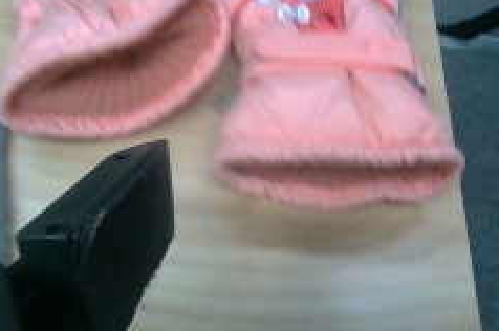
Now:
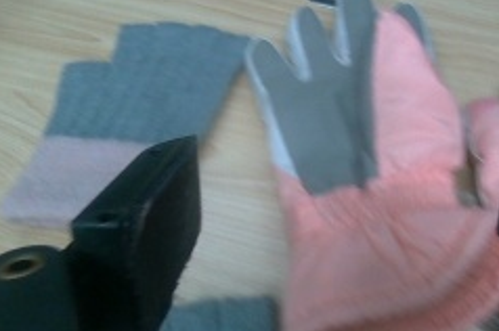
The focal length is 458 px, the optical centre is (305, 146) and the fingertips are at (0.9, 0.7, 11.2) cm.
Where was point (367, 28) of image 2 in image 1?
out of view
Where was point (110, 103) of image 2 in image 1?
out of view
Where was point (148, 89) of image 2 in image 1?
out of view
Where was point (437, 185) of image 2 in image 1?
out of view
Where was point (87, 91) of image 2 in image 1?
out of view
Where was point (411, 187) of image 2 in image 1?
out of view
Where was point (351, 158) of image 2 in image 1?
out of view
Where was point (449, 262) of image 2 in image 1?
[152, 15]
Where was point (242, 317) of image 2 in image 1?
out of view
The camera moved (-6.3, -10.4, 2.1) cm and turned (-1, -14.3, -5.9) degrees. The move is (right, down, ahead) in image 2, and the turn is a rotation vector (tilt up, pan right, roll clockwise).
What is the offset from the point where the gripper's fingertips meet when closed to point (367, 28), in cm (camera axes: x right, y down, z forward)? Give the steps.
Match in image 1: out of view, so can't triangulate
Depth by eye ≈ 27.2 cm
Right of the camera = (x - centre x) × depth / focal length = (367 - 305) × 27.2 / 458 = 3.7 cm
Down from the camera = (y - centre y) × depth / focal length = (28 - 146) × 27.2 / 458 = -7.0 cm
From the fingertips = (right, down, depth) - fingertips = (3.7, -7.0, 27.2) - (0.9, 0.7, 11.2) = (2.8, -7.7, 16.0) cm
Between the fingers? no
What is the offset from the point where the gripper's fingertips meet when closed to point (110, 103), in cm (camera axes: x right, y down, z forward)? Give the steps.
Match in image 1: out of view, so can't triangulate
Depth by eye ≈ 26.6 cm
Right of the camera = (x - centre x) × depth / focal length = (110 - 305) × 26.6 / 458 = -11.3 cm
Down from the camera = (y - centre y) × depth / focal length = (103 - 146) × 26.6 / 458 = -2.5 cm
From the fingertips = (right, down, depth) - fingertips = (-11.3, -2.5, 26.6) - (0.9, 0.7, 11.2) = (-12.2, -3.2, 15.4) cm
Between the fingers? no
